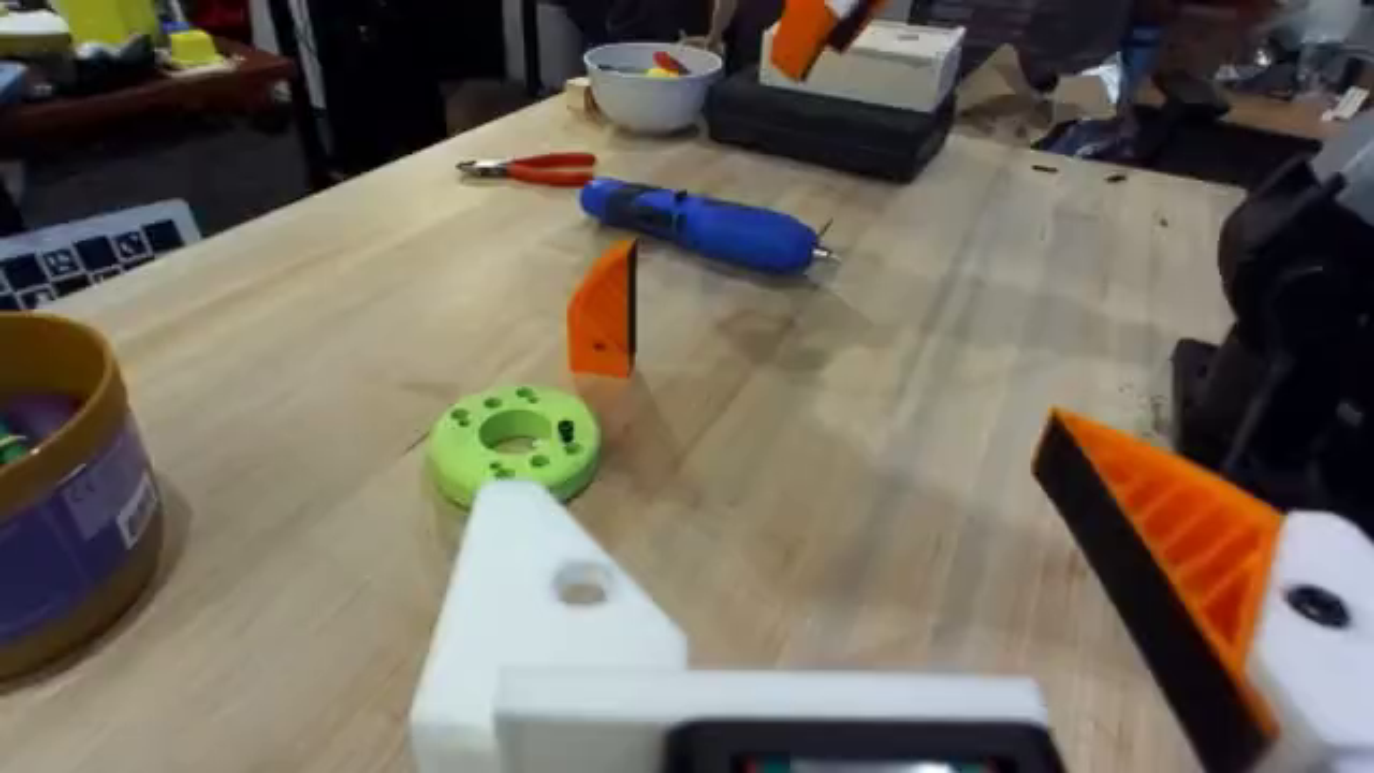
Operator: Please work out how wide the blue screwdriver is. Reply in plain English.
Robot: Approximately 4.3 cm.
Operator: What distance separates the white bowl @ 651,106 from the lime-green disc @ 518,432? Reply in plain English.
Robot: Somewhere around 51.2 cm.
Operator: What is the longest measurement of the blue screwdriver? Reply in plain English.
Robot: Approximately 21.6 cm.
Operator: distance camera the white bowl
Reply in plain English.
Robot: I'd estimate 82.5 cm.
